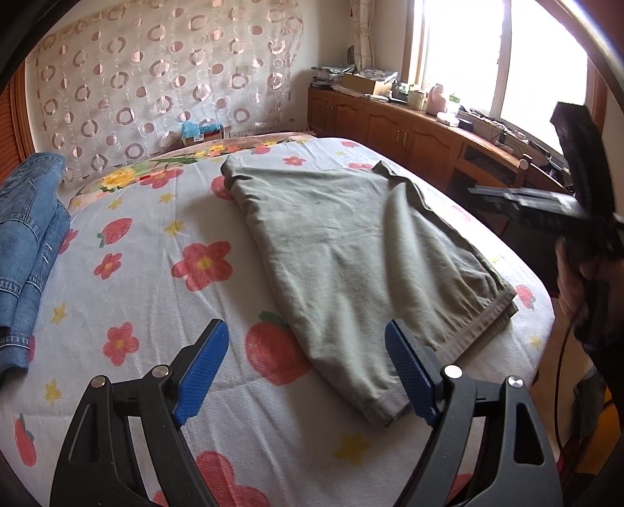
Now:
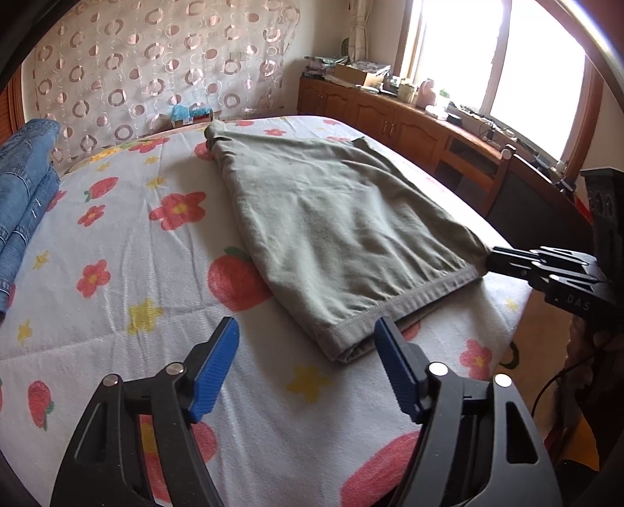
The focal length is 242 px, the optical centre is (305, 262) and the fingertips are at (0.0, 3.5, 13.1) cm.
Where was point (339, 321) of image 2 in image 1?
[382, 393]
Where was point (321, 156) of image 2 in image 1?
[346, 187]
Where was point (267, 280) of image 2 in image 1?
[309, 355]
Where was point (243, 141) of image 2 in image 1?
[264, 177]
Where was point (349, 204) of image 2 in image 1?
[381, 252]
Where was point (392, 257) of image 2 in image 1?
[427, 309]
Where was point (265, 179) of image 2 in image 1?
[295, 230]
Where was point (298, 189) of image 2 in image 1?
[330, 238]
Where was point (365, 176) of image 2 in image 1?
[392, 212]
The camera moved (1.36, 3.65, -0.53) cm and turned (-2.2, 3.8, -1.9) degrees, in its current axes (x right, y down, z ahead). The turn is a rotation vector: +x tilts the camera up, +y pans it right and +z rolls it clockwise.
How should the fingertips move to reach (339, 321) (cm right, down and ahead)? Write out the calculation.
Match in image 1: (382, 393)
Lens distortion: too large to triangulate
Depth by eye ~ 12.1 cm
Right of the camera = (x - centre x) * depth / focal length = (339 - 305) * 12.1 / 242 = 1.7 cm
Down from the camera = (y - centre y) * depth / focal length = (321 - 262) * 12.1 / 242 = 2.9 cm
Offset = (right, down, depth) - fingertips = (1.7, 2.9, 12.1) - (0.0, 3.5, 13.1) = (1.7, -0.6, -1.0) cm
If I closed now, would that point be between the fingertips? yes
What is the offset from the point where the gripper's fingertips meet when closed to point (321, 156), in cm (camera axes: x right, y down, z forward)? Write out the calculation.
Match in image 1: (346, 187)
Lens distortion: too large to triangulate
Depth by eye ~ 25.2 cm
Right of the camera ~ 1.8 cm
Down from the camera ~ -11.9 cm
Offset = (right, down, depth) - fingertips = (1.8, -11.9, 25.2) - (0.0, 3.5, 13.1) = (1.8, -15.4, 12.1) cm
If I closed now, would that point be between the fingertips? no
